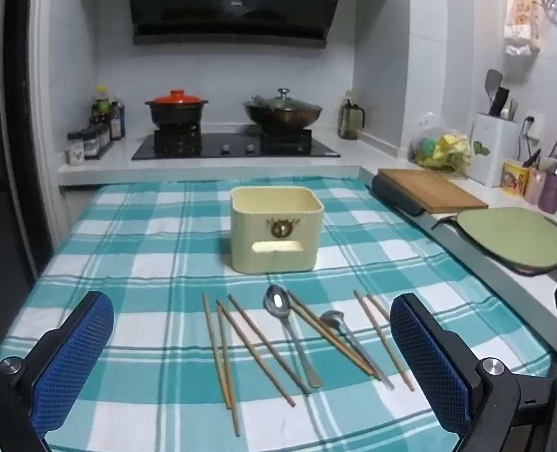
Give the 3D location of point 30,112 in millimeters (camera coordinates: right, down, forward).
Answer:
(-716, -321, 719)

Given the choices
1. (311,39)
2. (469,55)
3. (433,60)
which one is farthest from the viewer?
(311,39)

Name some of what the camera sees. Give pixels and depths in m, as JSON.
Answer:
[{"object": "wok", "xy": [282, 112], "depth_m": 1.155}, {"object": "cream utensil holder", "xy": [275, 228], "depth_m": 0.565}, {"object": "stove", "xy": [234, 149], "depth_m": 1.184}, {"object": "wooden board", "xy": [432, 189], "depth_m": 0.860}, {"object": "teal checked tablecloth", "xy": [156, 275], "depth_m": 0.565}, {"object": "green board", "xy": [521, 235], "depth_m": 0.632}]

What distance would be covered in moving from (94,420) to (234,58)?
1475mm

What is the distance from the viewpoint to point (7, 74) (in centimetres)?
64.0

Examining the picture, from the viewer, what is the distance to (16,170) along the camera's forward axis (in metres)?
0.773

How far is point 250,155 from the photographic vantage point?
1119 mm

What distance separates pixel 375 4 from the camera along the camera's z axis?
1.199m

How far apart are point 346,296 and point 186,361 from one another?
11.28 inches

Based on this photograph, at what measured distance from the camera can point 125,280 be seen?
540 millimetres

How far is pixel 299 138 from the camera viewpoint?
128.0 centimetres

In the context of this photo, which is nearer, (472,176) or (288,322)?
(288,322)

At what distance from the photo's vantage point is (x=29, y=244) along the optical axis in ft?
2.913

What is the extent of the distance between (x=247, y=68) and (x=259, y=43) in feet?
0.449

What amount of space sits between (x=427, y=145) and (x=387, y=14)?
594 mm

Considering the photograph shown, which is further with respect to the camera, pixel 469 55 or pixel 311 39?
pixel 311 39

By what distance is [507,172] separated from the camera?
3.122 ft

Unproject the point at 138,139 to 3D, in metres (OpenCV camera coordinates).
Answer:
(-0.608, -0.374, 1.318)
